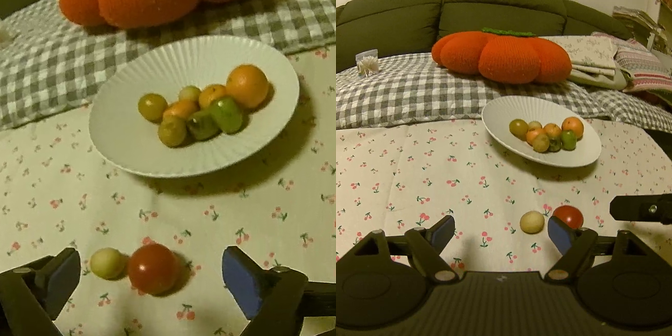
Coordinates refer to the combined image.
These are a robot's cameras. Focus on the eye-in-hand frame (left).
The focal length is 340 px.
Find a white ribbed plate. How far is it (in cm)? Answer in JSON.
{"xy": [114, 136], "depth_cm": 32.5}
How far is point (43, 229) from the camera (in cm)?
32.3
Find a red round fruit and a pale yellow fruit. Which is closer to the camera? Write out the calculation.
Red round fruit: pixel (154, 267), depth ≈ 22.6 cm
Pale yellow fruit: pixel (108, 263), depth ≈ 25.0 cm
Comparison: 22.6 < 25.0
Closer to the camera: red round fruit
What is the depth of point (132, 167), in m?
0.28
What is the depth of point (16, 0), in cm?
84.0
